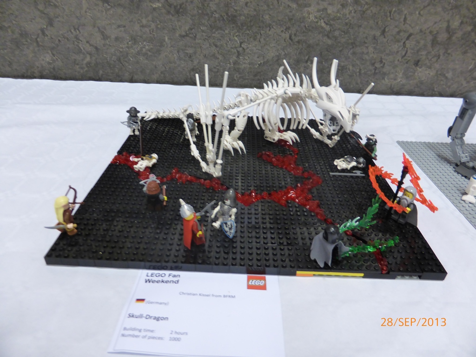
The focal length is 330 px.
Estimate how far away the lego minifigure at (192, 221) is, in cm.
32.7
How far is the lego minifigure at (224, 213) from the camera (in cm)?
34.5
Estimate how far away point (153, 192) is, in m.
0.37
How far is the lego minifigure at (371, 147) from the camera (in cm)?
48.8
